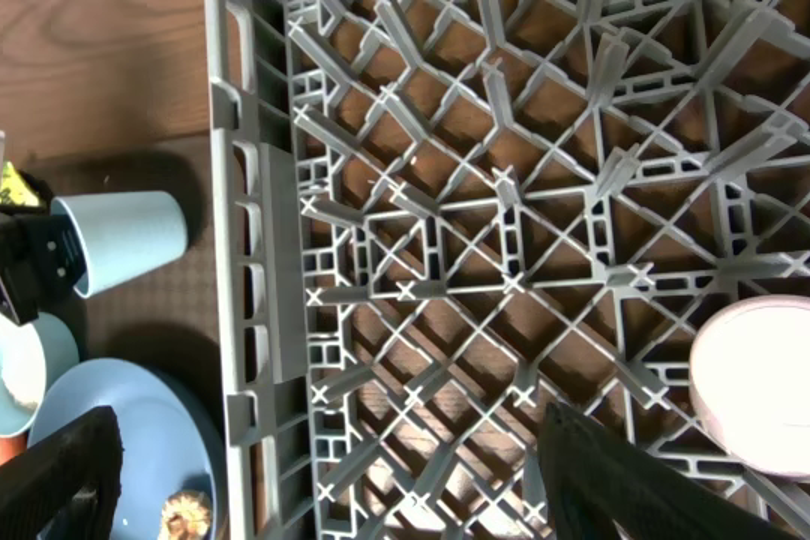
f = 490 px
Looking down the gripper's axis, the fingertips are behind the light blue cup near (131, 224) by 27.0 centimetres.
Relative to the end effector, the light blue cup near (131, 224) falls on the left.
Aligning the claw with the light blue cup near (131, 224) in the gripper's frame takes 15.3 centimetres to the left and 5.0 centimetres down.
